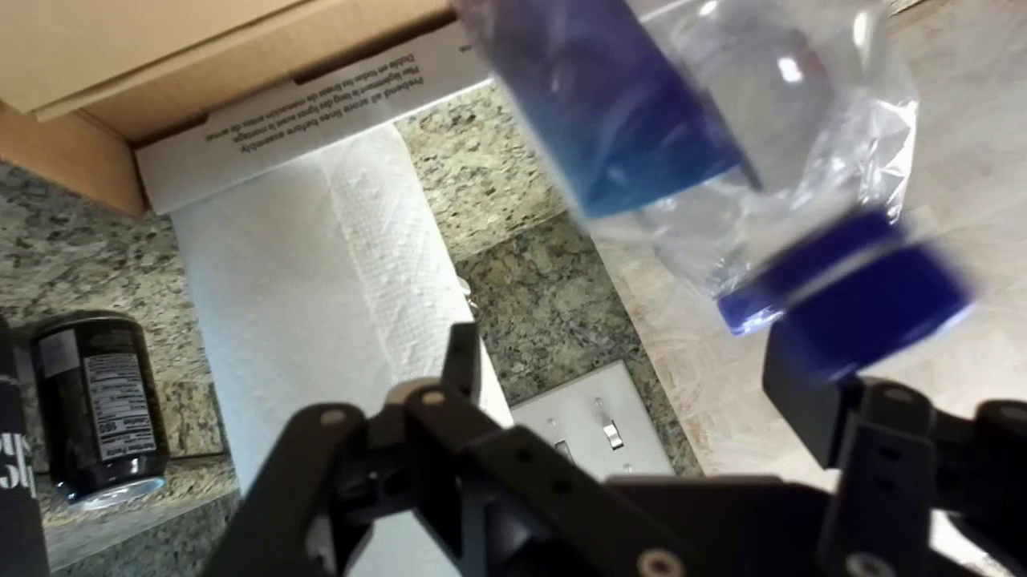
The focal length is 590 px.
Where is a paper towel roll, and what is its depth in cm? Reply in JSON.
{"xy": [314, 248], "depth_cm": 25.9}
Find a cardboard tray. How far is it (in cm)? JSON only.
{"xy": [188, 177], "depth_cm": 26.3}
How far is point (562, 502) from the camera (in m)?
0.082
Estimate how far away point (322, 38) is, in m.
0.251
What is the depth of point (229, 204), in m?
0.268
